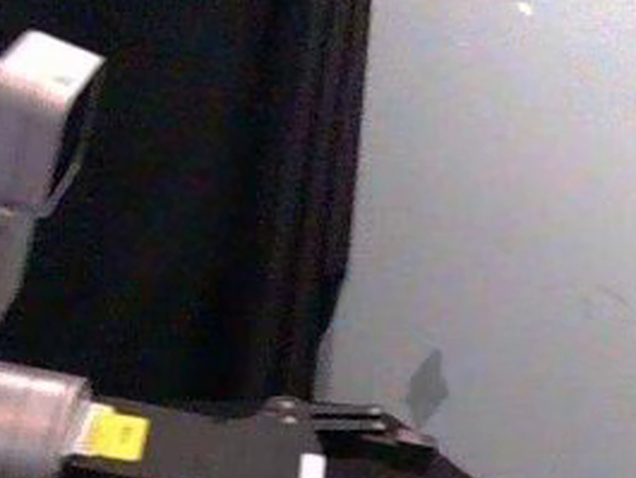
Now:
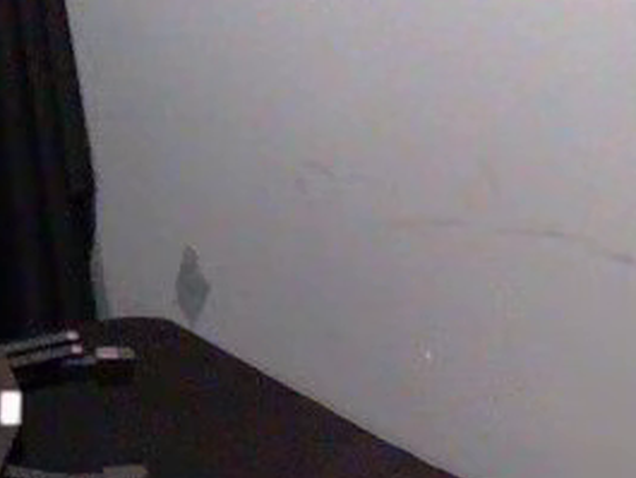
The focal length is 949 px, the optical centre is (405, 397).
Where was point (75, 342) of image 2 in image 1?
[376, 417]
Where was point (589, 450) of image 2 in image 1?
out of view
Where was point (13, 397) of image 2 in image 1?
[315, 461]
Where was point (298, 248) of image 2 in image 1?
[564, 373]
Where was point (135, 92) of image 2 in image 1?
[416, 191]
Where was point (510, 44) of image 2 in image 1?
out of view
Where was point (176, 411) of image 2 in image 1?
out of view
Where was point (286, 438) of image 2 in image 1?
out of view
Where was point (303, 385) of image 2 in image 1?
out of view
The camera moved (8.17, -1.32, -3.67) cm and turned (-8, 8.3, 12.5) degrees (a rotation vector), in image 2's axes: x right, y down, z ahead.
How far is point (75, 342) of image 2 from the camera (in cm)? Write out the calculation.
Match in image 1: (376, 417)
Lens distortion: small
Without the rotation = (376, 417) rotated by (8, -8.3, -12.5) degrees = (228, 305)
Shift in x = 228 - 75 = 153 px
Pixels from centre = 228 - 405 = -177 px
Depth = (focal length * move right - pixels from centre * move ahead) / shift = (949 * 8.17 - (-177) * (-3.67)) / 153 = (7753.33 - 649.59) / 153 = 7103.74 / 153 = 46.4 cm
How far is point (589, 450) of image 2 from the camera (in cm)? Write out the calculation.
Match in image 1: out of view, so can't triangulate
Estimated depth: about 54.5 cm
